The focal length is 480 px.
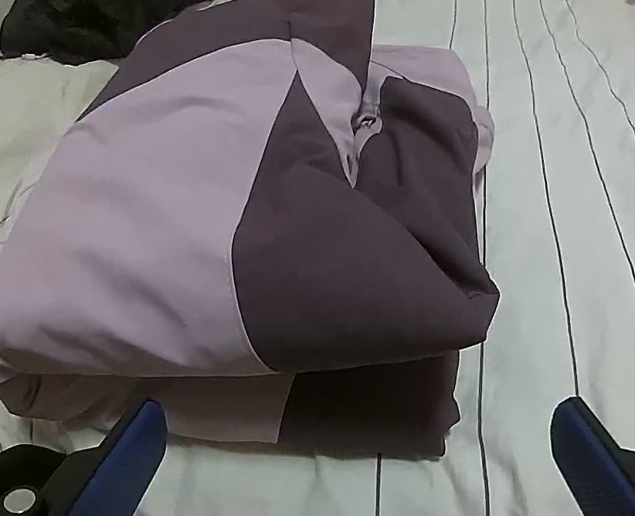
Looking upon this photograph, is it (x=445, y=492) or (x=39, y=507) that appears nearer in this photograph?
(x=39, y=507)

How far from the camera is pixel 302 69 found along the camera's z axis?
266 mm

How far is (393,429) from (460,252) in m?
0.099

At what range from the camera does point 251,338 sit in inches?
6.62

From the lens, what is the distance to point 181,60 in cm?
29.1

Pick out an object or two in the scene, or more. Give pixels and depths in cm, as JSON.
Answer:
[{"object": "garment", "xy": [219, 235], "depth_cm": 18.1}]

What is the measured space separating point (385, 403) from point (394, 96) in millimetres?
188

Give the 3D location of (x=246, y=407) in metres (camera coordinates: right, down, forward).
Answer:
(-0.036, 0.074, 0.228)

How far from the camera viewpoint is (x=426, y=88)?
300 millimetres

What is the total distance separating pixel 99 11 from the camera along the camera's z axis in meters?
0.674

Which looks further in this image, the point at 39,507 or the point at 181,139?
the point at 181,139

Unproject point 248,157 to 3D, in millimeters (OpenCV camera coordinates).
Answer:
(-32, -46, 216)

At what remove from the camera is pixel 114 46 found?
0.714 meters

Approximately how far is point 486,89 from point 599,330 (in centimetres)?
36.7

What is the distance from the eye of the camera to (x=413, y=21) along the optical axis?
75.2cm

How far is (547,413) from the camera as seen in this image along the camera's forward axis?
225 millimetres

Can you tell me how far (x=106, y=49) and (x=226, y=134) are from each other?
25.55 inches
